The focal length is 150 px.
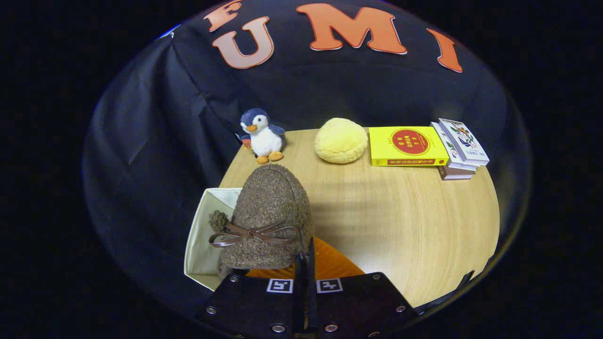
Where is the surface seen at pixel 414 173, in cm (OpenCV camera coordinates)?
(33.8, -0.9, 40.0)

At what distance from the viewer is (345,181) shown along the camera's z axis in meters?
0.451

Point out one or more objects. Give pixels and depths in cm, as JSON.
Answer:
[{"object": "open cream fabric storage box", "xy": [200, 235], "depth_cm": 28.3}]

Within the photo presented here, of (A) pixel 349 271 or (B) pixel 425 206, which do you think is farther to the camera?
(B) pixel 425 206

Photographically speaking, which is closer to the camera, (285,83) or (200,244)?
(200,244)

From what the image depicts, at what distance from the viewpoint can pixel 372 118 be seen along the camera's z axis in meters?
0.591

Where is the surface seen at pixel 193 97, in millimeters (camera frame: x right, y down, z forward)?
(-655, -525, 604)

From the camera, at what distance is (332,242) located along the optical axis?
344 mm

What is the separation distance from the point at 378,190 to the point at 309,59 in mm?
594

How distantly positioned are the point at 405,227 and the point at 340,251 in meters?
0.180

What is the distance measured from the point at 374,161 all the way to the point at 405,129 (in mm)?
207

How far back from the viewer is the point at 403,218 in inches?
13.13

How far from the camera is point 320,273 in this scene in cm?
8.1

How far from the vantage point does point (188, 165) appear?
0.735 meters

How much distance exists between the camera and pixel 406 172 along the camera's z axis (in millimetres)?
411

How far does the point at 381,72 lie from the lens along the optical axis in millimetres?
399

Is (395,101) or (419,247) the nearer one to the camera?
(419,247)

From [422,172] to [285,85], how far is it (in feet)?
2.178
